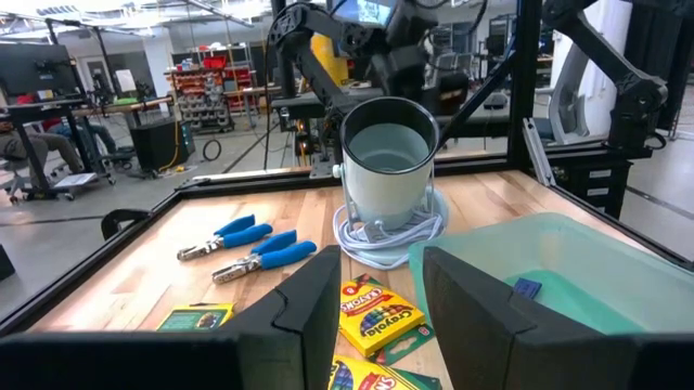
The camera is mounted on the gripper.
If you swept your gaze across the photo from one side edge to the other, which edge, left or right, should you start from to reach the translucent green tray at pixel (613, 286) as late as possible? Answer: left
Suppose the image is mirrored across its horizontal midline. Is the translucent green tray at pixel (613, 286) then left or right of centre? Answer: right
